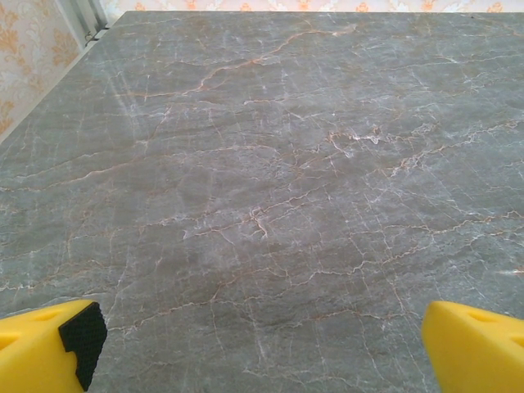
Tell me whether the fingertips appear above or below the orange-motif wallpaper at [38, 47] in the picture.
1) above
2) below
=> 2)
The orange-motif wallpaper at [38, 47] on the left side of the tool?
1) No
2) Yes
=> 2)
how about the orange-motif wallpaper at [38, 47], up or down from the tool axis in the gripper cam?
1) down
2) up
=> 2)
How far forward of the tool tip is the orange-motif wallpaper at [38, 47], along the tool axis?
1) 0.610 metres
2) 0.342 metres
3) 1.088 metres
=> 2)
